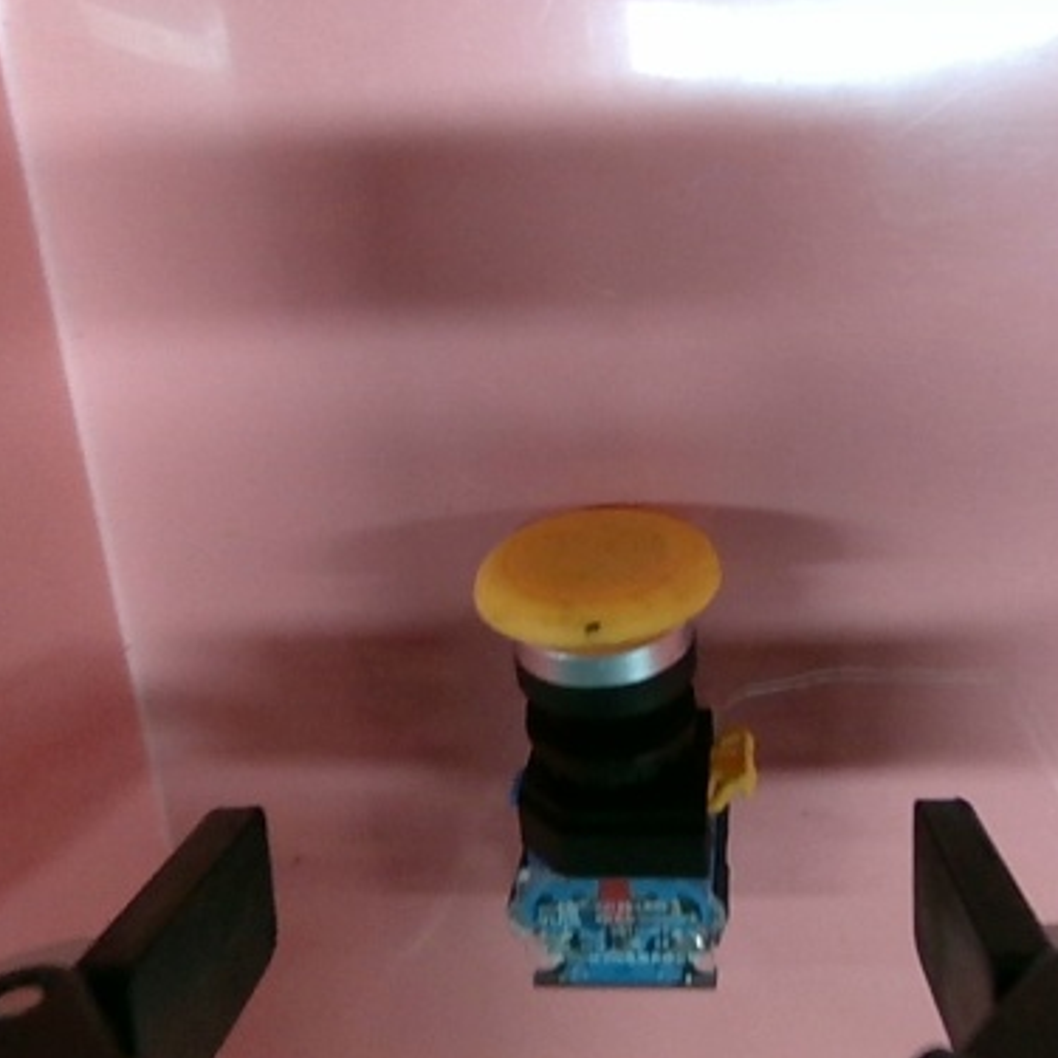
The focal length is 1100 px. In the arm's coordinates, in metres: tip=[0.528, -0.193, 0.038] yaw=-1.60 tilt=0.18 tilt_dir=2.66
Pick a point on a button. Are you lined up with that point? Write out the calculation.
Button: pixel (607, 740)
Spot straight below the gripper: (604, 788)
Gap right in the picture ≈ 0.001 m
Gap up in the picture ≈ 0.008 m
Picture right, in the arm's axes = (cos(yaw), sin(yaw)) = (cos(-1.60), sin(-1.60)) = (-0.029, -1.000)
Picture up, in the arm's axes = (-sin(yaw), cos(yaw)) = (1.000, -0.029)
Move = gap right * picture right + gap up * picture up = 0.001 * (-0.029, -1.000) + 0.008 * (1.000, -0.029) = (0.008, -0.001) m
New position = tip + move = (0.528, -0.193) + (0.008, -0.001) = (0.536, -0.194) m
Length of the move = sqrt(0.008^2 + (-0.001)^2) = 0.008 m
Lined up (within 0.02 m)? 0.008 < 0.02, so yes
